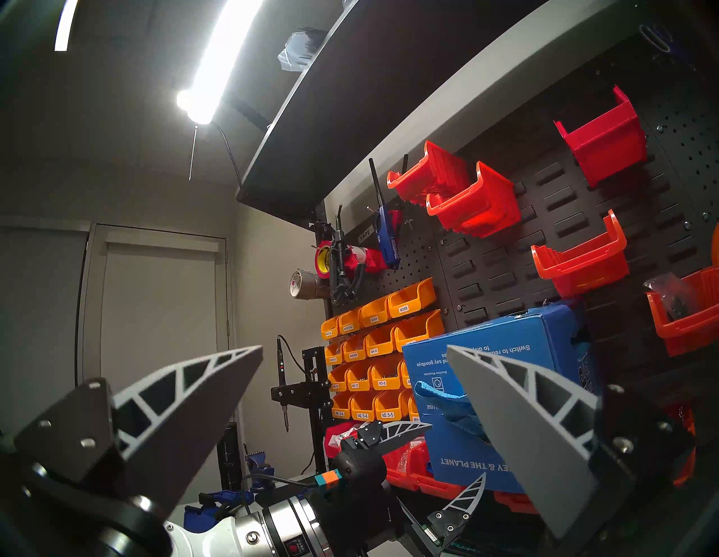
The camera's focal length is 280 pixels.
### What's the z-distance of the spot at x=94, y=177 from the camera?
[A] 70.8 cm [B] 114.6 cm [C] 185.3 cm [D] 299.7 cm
[C]

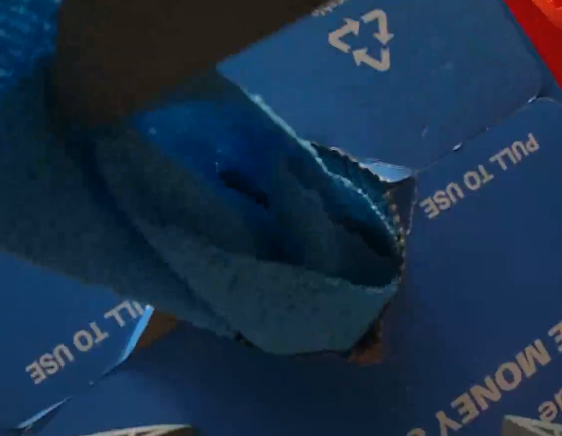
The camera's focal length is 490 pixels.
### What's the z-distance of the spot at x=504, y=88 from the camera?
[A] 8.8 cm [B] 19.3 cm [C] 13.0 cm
[C]

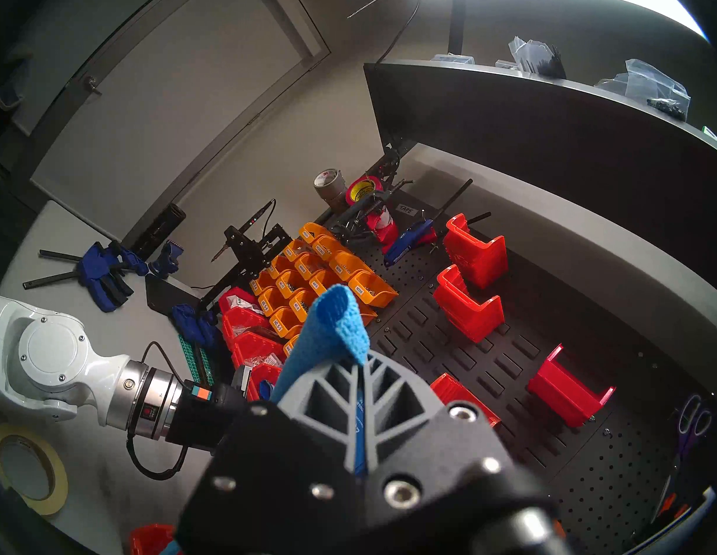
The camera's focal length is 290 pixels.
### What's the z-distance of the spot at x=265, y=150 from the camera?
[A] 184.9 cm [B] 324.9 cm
[A]

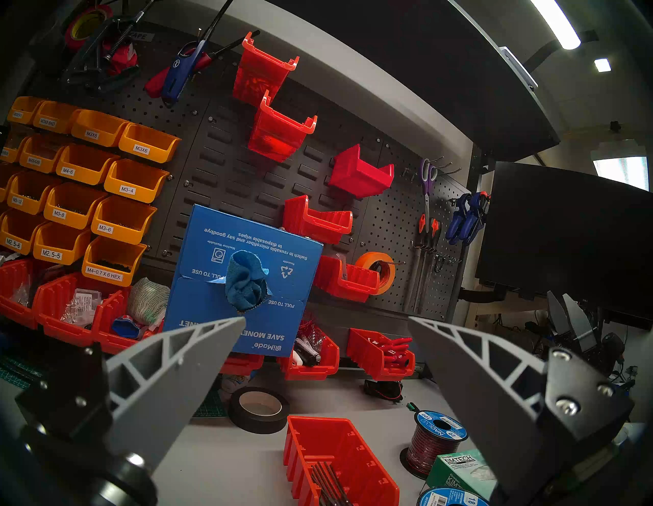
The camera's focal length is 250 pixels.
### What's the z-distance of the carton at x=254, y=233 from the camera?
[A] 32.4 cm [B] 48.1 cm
[A]

